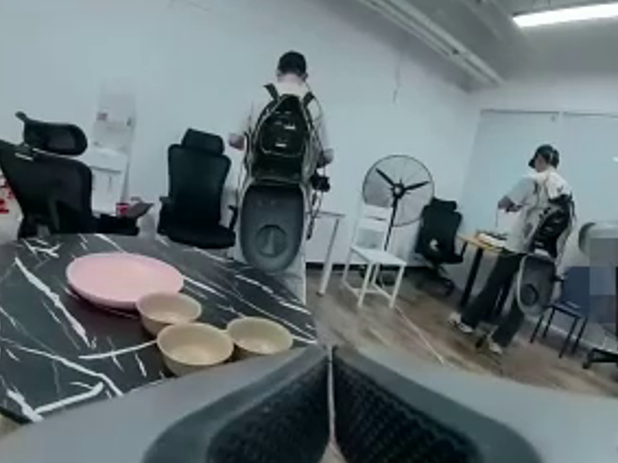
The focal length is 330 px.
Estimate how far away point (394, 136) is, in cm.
362.0
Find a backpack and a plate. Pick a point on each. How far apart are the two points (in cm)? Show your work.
Backpack: at (282, 143), depth: about 163.6 cm
Plate: at (112, 280), depth: about 63.9 cm
Offset in the image plane: about 50.8 cm
Depth offset = 163.6 - 63.9 = 99.7 cm
Straight-line distance = sqrt(offset in the image plane^2 + depth offset^2) = sqrt(50.8^2 + 99.7^2) = 111.9 cm
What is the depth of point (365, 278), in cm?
267.1
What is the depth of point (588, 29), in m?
3.037
